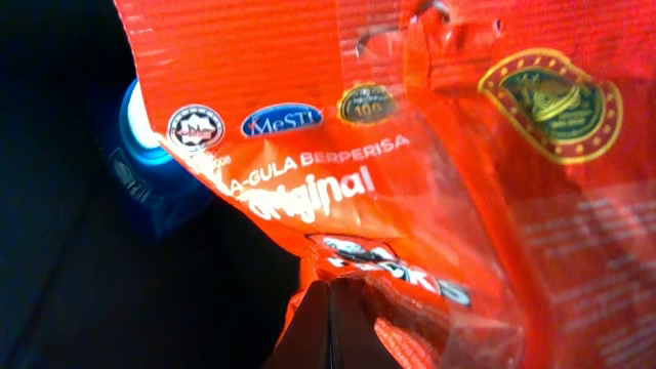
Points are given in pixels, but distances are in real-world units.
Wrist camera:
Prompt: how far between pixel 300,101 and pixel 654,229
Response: 2.9 inches

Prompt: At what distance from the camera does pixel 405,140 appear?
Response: 2.4 inches

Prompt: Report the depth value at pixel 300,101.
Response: 2.4 inches

